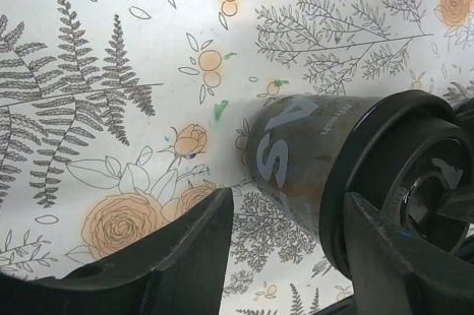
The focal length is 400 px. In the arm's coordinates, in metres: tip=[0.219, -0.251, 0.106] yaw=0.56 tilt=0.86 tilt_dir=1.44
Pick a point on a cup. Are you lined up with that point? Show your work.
Cup: pixel (303, 149)
Going straight down, the gripper lands at: (190, 152)
Gap right in the image ≈ 0.023 m
Gap up in the image ≈ 0.012 m
Image right, in the arm's axes = (cos(yaw), sin(yaw)) = (cos(0.56), sin(0.56)) = (0.847, 0.531)
Image up, in the arm's axes = (-sin(yaw), cos(yaw)) = (-0.531, 0.847)
Move = gap right × image right + gap up × image up = 0.023 × (0.847, 0.531) + 0.012 × (-0.531, 0.847) = (0.013, 0.022) m
Goal = tip + move = (0.219, -0.251) + (0.013, 0.022) = (0.232, -0.229) m
Distance to move = √(0.013² + 0.022²) = 0.026 m
Lined up (within 0.02 m)? 0.026 ≥ 0.02, so no
